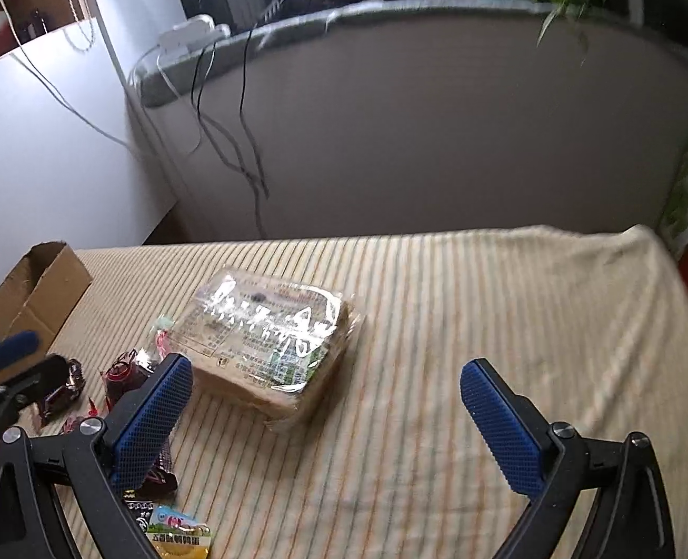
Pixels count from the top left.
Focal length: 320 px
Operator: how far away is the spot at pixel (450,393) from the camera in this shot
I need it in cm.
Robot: 17.8 cm
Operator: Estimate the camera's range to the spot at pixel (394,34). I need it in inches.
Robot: 14.9 in
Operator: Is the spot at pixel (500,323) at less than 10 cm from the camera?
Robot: no
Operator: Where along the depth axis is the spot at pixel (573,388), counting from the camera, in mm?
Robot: 156 mm
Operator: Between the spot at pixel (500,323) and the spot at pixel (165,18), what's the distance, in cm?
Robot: 94.2 cm
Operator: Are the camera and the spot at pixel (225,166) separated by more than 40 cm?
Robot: yes
